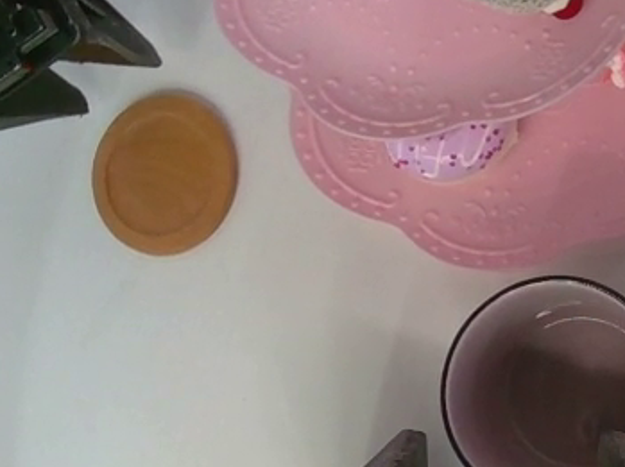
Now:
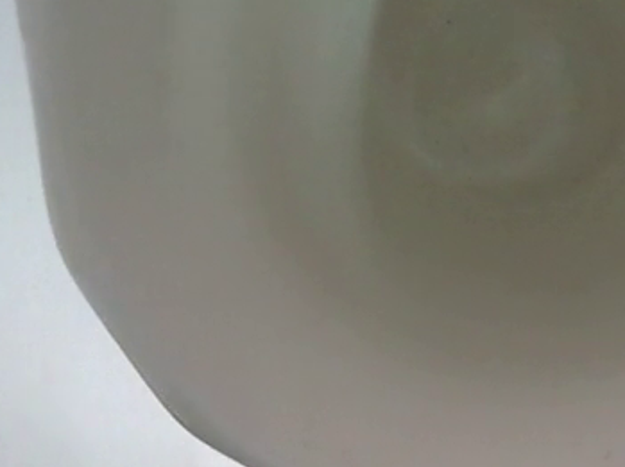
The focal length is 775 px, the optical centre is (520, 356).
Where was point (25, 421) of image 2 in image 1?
out of view
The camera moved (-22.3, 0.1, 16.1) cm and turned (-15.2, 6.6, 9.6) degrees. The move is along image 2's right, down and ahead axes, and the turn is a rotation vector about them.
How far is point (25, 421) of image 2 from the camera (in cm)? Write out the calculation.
Match in image 1: out of view, so can't triangulate
Depth ≈ 27.4 cm
